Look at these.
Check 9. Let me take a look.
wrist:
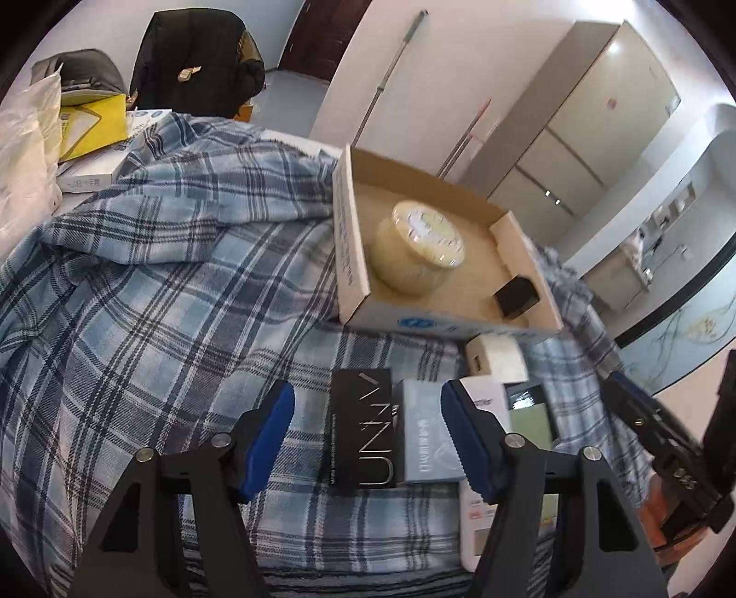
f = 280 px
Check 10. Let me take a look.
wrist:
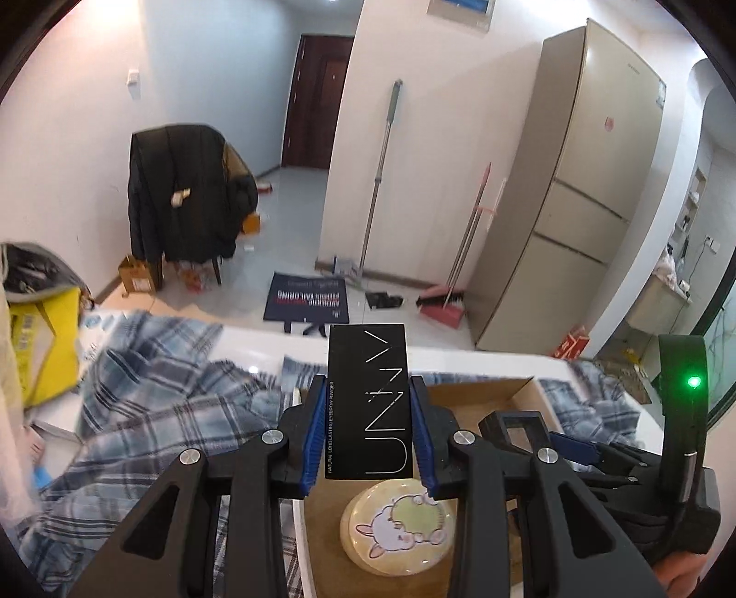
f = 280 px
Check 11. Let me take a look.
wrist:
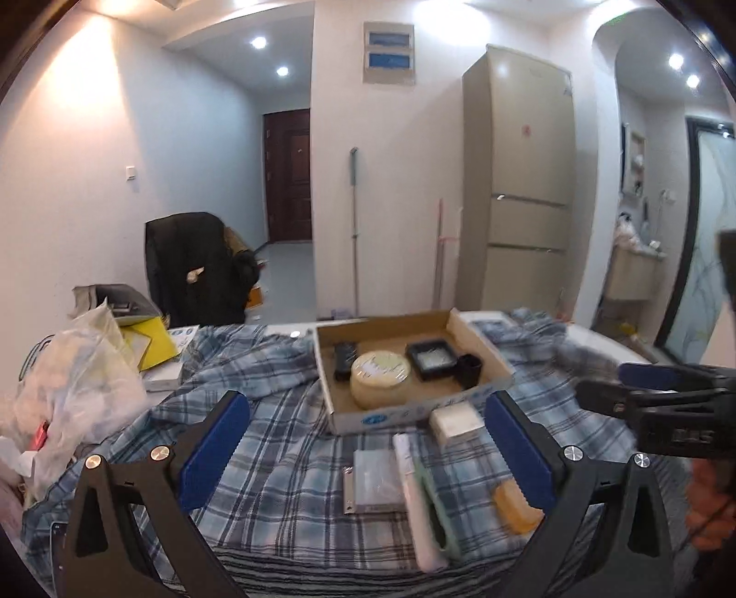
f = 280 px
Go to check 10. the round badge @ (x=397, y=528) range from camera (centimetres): 13.1
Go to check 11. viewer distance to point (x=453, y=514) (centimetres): 20.0
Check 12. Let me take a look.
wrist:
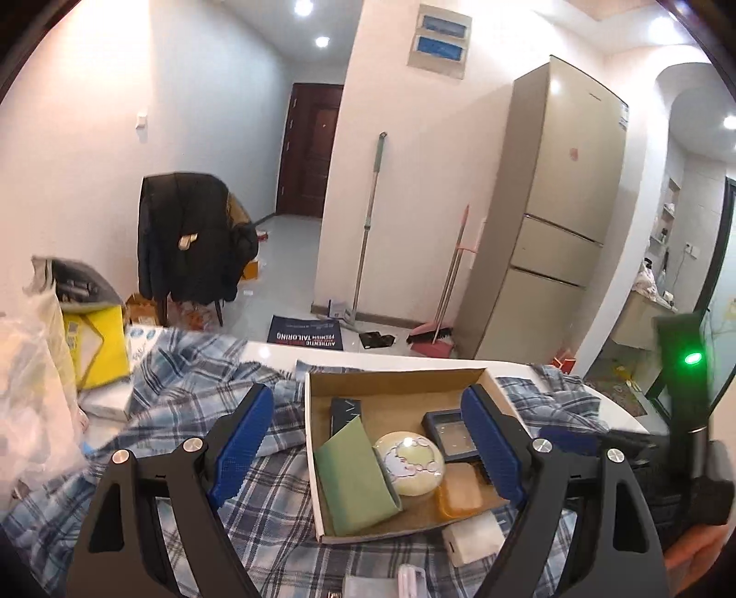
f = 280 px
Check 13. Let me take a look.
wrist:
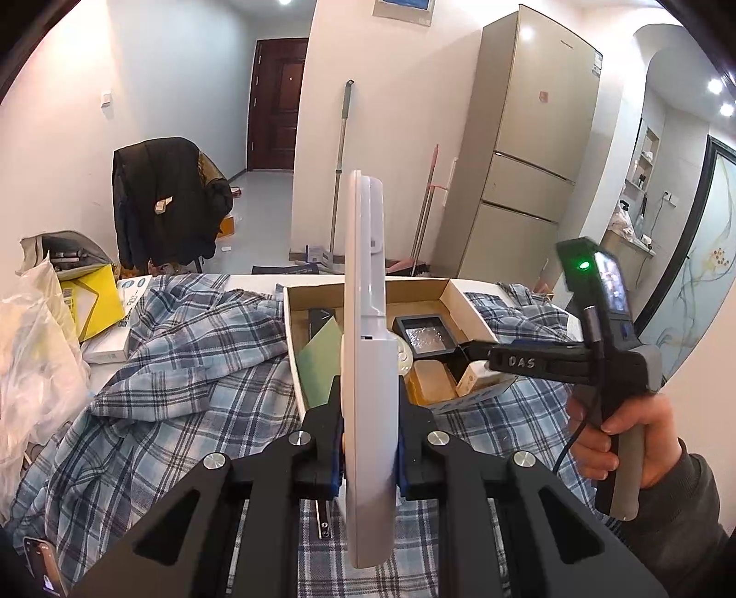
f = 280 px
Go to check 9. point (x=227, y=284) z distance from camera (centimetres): 17.0
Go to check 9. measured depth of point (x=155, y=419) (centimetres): 10.9
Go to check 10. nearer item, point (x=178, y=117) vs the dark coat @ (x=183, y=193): dark coat @ (x=183, y=193)
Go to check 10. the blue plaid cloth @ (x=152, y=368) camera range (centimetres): 21.2
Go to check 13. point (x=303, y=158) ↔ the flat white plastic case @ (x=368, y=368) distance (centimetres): 164.2
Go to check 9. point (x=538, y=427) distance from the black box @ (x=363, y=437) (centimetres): 14.1
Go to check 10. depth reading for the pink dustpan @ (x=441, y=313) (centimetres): 152.5
